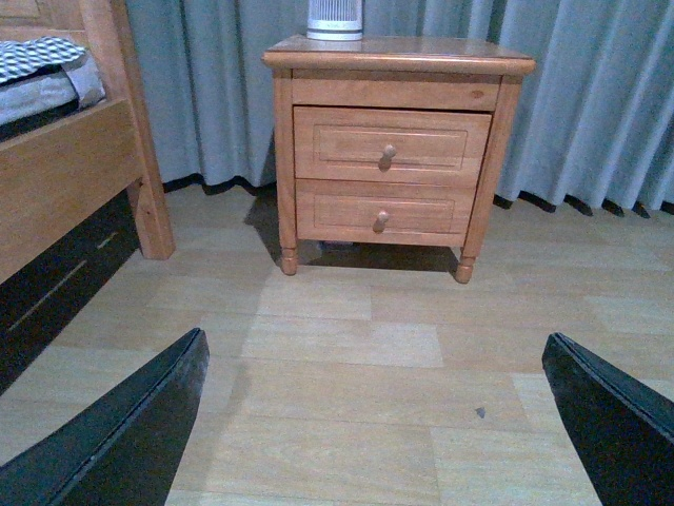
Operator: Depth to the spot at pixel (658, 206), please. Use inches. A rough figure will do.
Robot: About 48 in.
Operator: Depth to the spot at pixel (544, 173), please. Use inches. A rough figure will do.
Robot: About 47 in.
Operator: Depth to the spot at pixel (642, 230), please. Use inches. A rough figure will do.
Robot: About 48 in.
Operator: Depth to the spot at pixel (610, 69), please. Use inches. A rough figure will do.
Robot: About 41 in.
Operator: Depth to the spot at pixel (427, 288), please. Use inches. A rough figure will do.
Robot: About 39 in.
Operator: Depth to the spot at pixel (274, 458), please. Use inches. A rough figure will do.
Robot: About 24 in.
